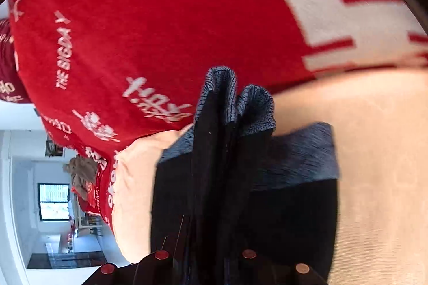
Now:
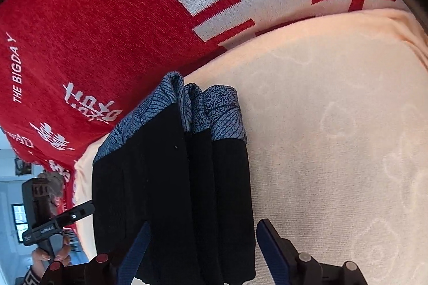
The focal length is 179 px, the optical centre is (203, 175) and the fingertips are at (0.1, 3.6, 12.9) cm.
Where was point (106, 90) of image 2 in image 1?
[184, 92]
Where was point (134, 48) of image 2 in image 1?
[236, 59]
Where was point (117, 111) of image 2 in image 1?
[187, 114]
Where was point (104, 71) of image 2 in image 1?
[190, 72]
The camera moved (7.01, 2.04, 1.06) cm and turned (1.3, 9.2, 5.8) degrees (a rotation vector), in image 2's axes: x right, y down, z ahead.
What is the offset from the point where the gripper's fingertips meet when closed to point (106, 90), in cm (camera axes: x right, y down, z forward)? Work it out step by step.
Match in image 1: (184, 92)
Lens distortion: too large to triangulate
Depth: about 21.7 cm
Right of the camera: about -14.6 cm
Down from the camera: about -12.8 cm
Offset = (right, down, depth) - fingertips = (-14.6, -12.8, 21.7) - (0.1, 3.6, 12.9) = (-14.7, -16.4, 8.8) cm
Is that point where the fingertips would close? no
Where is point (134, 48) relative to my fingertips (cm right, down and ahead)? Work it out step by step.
Match in image 1: (236, 59)
Lens distortion: too large to triangulate
Depth: about 14.4 cm
Right of the camera: about -7.3 cm
Down from the camera: about -13.6 cm
Offset = (right, down, depth) - fingertips = (-7.3, -13.6, 14.4) - (0.1, 3.6, 12.9) = (-7.4, -17.2, 1.5) cm
Is that point where the fingertips would close? no
